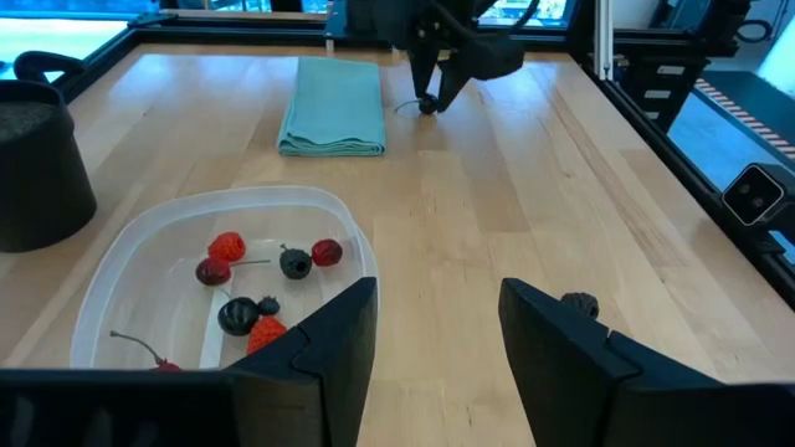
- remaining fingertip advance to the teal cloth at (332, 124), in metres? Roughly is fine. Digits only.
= 0.36
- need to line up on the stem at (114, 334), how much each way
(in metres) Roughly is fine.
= left: 0.20 / down: 0.10
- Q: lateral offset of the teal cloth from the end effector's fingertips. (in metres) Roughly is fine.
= left: 0.09
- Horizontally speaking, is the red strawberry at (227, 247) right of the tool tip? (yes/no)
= No
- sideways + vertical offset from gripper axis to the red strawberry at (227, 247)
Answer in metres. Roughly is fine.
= left: 0.14 / down: 0.06
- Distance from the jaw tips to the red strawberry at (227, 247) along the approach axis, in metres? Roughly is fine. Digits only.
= 0.19
